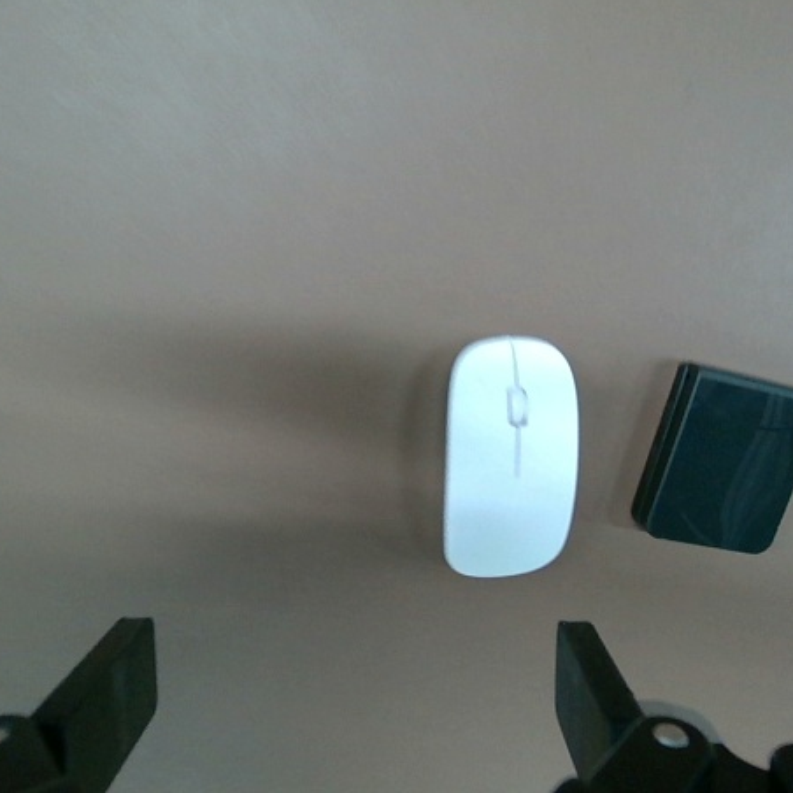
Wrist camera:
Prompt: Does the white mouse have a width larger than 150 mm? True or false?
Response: false

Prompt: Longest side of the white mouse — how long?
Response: 112 mm

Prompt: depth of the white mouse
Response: 298 mm

